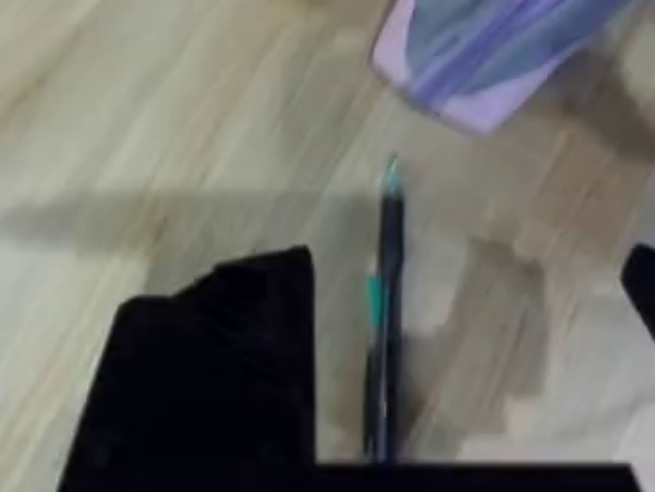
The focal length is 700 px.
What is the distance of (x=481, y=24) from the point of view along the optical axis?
271 mm

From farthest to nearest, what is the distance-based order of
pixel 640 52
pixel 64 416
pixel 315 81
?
pixel 640 52, pixel 315 81, pixel 64 416

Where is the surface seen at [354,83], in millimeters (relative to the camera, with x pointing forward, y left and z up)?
(335, -13, 79)

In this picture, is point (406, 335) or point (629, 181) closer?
point (406, 335)

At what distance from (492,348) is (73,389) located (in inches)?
7.55

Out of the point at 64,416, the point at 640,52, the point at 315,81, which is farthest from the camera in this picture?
the point at 640,52

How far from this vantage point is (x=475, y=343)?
334mm

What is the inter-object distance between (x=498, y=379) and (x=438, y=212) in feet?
0.273

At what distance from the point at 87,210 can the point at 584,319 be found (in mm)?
240

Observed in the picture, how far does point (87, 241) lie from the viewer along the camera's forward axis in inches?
12.32

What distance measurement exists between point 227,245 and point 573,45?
17.5cm

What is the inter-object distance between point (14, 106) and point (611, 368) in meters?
0.306

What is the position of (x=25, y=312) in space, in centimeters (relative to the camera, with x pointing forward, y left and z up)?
(30.7, 13.3, -2.9)

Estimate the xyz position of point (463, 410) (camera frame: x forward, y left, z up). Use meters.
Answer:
(0.330, -0.063, -0.076)

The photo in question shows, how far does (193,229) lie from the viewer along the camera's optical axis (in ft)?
1.049

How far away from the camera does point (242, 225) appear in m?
0.323

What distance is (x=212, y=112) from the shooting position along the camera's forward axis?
0.325m

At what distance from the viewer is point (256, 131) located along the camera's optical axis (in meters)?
0.327

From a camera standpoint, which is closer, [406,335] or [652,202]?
[406,335]

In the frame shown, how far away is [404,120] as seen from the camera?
337mm

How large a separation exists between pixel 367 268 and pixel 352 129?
0.218ft

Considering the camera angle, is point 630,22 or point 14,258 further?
point 630,22

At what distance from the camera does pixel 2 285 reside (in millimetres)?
307
